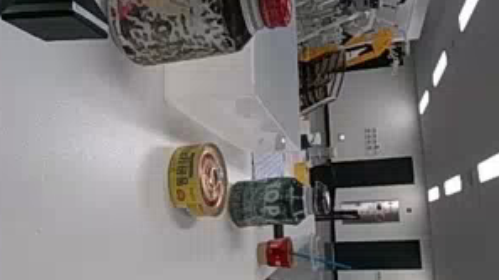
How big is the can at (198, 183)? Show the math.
Actual size ~ 9.5 cm
Edges: (198, 145), (198, 215)
Apparent size = 215 - 145 = 70 px
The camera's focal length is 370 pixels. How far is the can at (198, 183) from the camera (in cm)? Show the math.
Distance = focal length * actual size / apparent size = 370 * 9.5 / 70 = 50.2 cm
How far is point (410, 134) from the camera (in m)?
11.13
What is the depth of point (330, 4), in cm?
405.7
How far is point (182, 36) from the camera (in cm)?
33.4
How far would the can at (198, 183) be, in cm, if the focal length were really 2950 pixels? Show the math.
Distance = focal length * actual size / apparent size = 2950 * 9.5 / 70 = 400.4 cm
